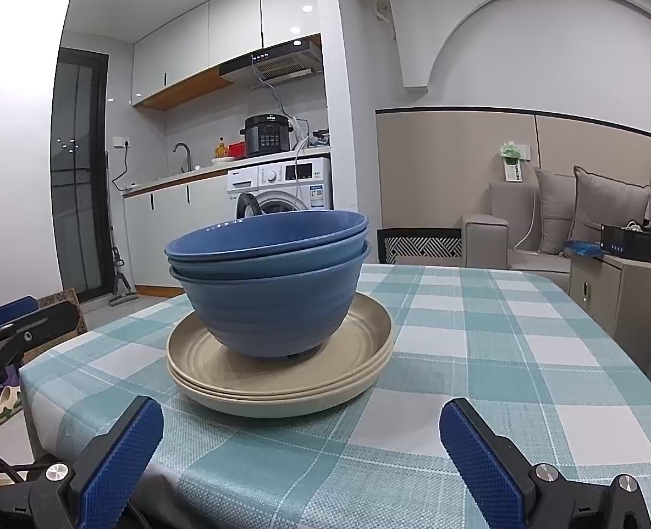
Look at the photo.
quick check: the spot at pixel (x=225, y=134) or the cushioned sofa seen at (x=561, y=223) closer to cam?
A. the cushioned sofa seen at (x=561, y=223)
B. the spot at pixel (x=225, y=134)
A. the cushioned sofa seen at (x=561, y=223)
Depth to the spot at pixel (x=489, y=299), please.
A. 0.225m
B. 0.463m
B. 0.463m
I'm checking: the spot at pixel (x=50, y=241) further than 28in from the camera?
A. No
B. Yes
B. Yes
